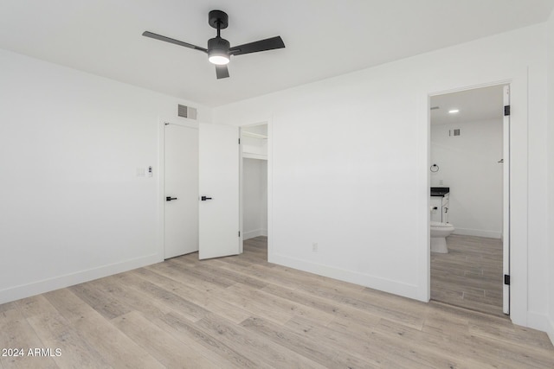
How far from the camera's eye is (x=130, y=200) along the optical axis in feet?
12.0

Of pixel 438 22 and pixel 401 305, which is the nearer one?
pixel 438 22

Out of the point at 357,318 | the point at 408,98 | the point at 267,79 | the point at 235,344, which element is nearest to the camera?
the point at 235,344

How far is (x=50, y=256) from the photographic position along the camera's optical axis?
9.68 ft

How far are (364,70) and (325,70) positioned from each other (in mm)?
460

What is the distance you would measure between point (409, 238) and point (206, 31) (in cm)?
289

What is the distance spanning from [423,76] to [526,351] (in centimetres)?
251

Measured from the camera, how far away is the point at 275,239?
3.91 metres

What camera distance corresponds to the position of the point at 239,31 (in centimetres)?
230

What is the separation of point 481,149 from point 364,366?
19.2 ft

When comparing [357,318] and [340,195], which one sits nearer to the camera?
[357,318]

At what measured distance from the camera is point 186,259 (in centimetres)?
411

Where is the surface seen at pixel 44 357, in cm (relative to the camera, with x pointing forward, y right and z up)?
(184, -166, -124)

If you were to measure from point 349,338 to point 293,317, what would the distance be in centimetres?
52

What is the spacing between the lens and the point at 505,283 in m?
2.33

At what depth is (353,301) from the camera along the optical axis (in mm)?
2688

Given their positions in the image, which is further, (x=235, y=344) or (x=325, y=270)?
(x=325, y=270)

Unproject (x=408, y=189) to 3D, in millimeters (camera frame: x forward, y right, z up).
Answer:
(2797, 1425, -56)

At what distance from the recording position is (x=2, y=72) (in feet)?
8.64

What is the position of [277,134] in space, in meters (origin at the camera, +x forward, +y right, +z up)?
(3.87, 0.01, 0.75)

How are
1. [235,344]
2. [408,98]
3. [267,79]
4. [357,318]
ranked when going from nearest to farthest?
[235,344] → [357,318] → [408,98] → [267,79]

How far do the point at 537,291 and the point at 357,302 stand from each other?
1492 mm

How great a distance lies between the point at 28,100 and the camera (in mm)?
2801
